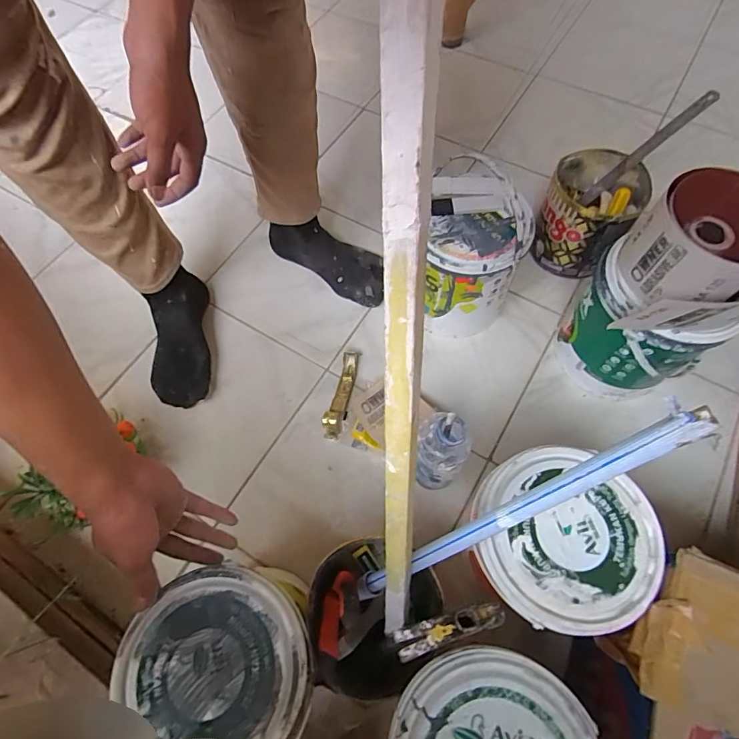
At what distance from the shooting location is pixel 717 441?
2.228 ft

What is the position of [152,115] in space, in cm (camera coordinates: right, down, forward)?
(-20.3, -23.7, 41.1)

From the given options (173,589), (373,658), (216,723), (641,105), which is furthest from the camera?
(641,105)

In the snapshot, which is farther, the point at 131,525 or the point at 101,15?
the point at 101,15

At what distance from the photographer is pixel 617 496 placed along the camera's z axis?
457mm

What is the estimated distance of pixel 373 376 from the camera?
0.730 metres

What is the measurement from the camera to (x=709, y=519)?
615 millimetres

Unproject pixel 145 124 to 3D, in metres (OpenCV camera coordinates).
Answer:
(-0.211, -0.231, 0.415)

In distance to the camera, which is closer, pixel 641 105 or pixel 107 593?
pixel 107 593

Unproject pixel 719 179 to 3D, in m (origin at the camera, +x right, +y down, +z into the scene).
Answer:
(0.410, -0.222, 0.516)

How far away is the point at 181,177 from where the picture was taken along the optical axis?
0.491 metres

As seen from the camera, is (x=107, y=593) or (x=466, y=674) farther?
(x=107, y=593)

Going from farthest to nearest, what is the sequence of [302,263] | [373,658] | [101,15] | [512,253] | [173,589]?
[101,15] → [302,263] → [512,253] → [373,658] → [173,589]

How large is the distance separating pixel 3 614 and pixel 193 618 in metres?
0.274

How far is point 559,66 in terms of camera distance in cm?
118.6

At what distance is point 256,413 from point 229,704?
409 mm

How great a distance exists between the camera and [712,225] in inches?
18.33

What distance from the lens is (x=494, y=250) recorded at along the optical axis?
60.5cm

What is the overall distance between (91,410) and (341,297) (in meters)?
0.508

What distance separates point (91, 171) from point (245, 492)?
0.471 metres

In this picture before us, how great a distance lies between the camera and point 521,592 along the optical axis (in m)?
0.427

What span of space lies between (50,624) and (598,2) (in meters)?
1.796

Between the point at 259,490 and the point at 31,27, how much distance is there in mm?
590
